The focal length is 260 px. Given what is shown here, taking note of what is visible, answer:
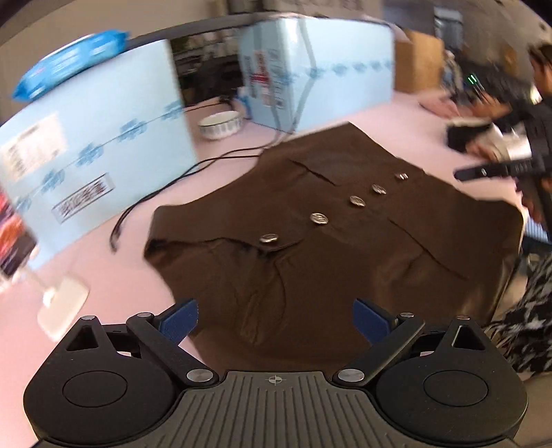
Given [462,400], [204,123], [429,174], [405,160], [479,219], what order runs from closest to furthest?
1. [462,400]
2. [479,219]
3. [429,174]
4. [405,160]
5. [204,123]

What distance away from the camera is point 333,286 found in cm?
25.3

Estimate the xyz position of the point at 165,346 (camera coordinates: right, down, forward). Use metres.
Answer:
(-0.035, 0.034, 0.071)

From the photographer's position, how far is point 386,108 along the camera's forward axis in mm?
689

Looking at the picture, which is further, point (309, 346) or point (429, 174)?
point (429, 174)

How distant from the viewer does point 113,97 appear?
1.044 ft

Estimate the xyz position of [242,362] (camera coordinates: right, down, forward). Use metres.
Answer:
(-0.031, 0.110, 0.211)

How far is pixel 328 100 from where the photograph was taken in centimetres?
57.4

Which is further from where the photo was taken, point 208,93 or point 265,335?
point 208,93

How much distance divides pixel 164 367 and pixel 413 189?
401 millimetres

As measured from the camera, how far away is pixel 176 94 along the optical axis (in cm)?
38.5

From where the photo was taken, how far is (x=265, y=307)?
0.25 metres

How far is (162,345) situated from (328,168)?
386 mm

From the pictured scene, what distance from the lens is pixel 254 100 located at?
0.61 m

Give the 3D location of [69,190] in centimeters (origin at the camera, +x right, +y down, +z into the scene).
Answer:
(-37.4, -8.8, 34.9)

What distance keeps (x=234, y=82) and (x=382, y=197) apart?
0.76 m

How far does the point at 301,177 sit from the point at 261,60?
33.7 centimetres

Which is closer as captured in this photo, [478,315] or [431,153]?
[478,315]

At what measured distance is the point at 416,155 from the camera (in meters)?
0.45

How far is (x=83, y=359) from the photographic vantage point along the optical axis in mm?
53

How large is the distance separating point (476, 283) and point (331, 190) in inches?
9.30

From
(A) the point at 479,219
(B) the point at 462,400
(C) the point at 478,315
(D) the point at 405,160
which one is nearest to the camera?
(B) the point at 462,400

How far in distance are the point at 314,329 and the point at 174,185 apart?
1.278 feet
